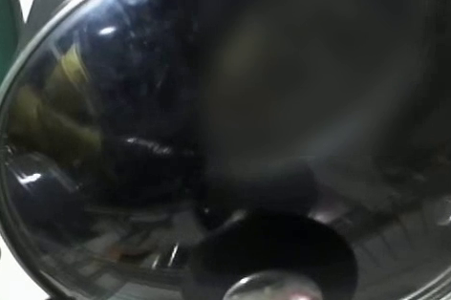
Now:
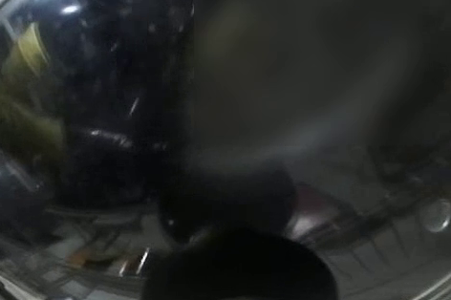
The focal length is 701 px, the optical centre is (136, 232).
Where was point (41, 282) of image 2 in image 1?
[77, 276]
